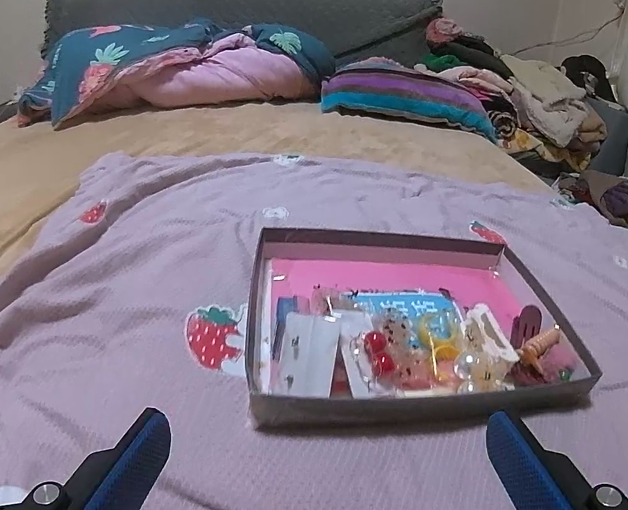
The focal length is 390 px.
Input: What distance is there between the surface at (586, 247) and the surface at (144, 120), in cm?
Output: Approximately 114.8 cm.
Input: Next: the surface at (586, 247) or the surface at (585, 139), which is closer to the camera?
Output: The surface at (586, 247).
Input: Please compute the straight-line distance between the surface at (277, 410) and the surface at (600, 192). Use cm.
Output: Approximately 176.5 cm.
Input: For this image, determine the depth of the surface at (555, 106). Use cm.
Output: Approximately 151.8 cm.
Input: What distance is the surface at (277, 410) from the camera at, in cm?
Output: Approximately 24.2 cm.
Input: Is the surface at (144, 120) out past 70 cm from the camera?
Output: Yes.
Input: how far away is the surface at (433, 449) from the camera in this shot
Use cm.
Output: Approximately 24.4 cm.
